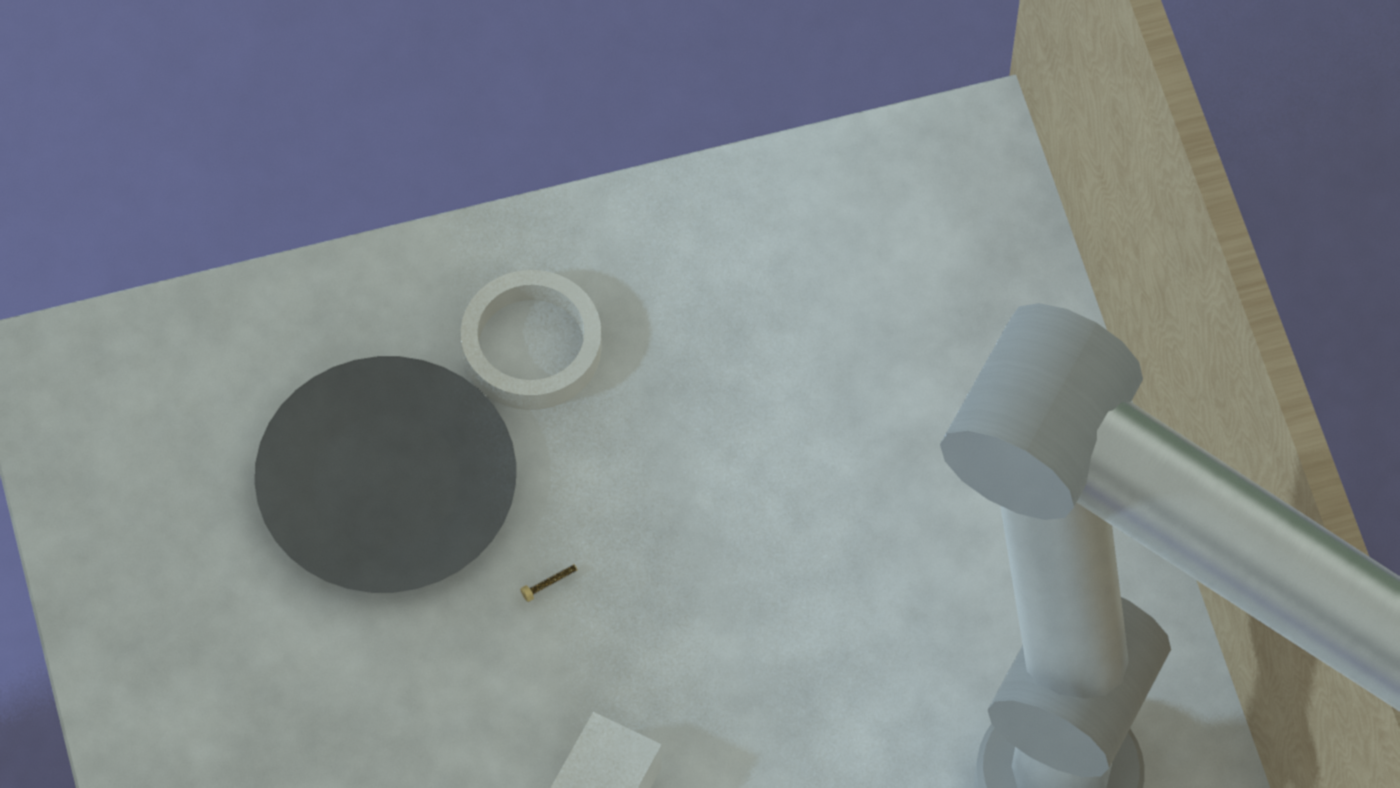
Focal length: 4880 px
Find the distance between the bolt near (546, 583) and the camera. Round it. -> 340 cm
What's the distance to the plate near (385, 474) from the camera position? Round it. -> 343 cm
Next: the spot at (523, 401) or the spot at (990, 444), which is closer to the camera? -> The spot at (990, 444)
